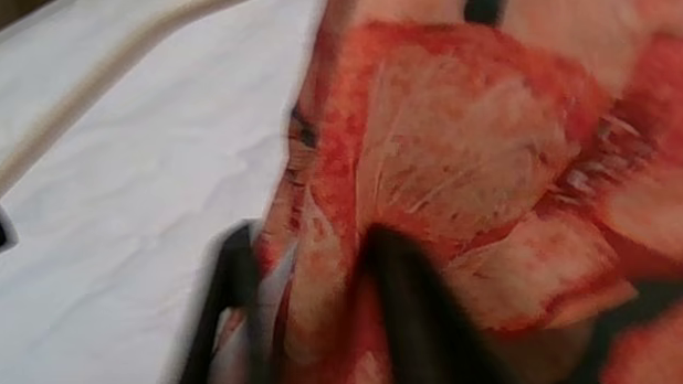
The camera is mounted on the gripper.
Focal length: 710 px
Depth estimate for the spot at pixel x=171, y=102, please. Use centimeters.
78.4
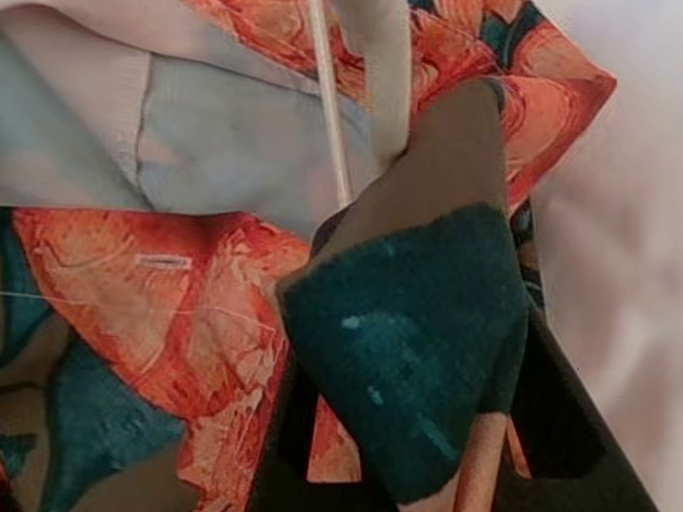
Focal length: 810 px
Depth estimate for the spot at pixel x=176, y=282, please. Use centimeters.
22.5
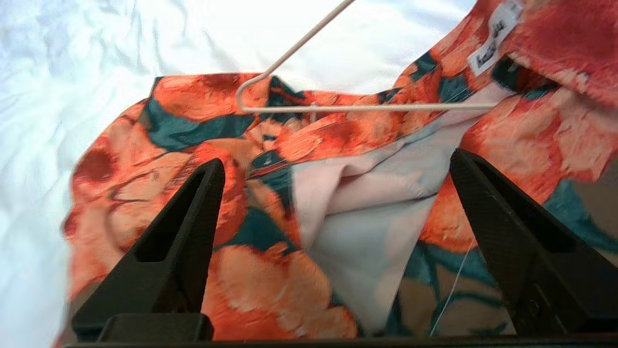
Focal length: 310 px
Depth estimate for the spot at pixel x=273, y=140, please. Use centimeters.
26.1
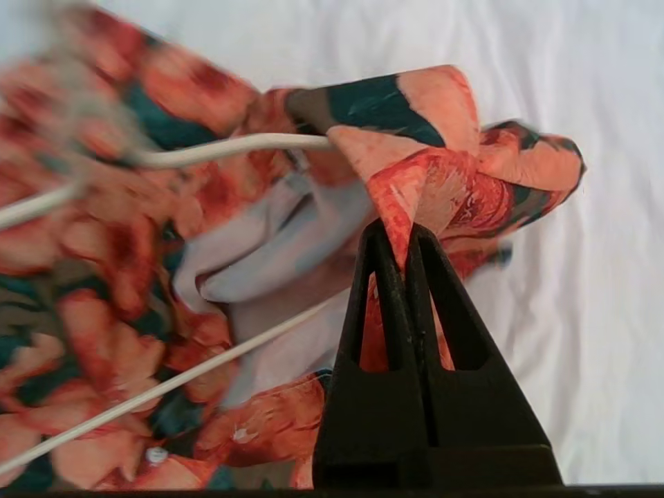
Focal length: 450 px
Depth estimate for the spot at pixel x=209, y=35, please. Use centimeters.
41.0
